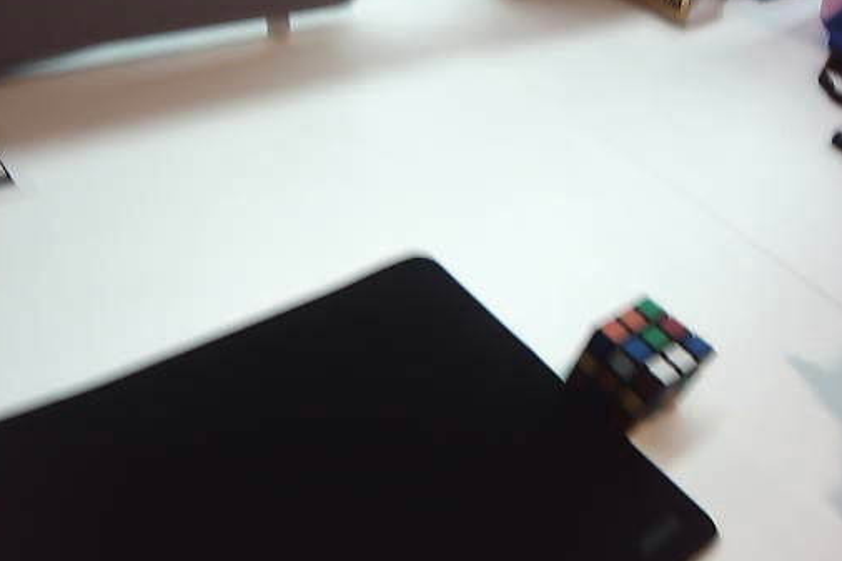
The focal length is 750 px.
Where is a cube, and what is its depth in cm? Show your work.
Location: (639, 360)
Edge pixels: (594, 410), (676, 318)
Size in pixels = sqrt((676 - 594)^2 + (410 - 318)^2) = 123 px
Actual size ≈ 7.9 cm
Depth = focal length * actual size / size in pixels = 750 * 7.9 / 123 = 48.2 cm
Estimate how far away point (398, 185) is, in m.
0.642
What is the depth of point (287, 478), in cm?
42.8
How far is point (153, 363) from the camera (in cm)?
47.0
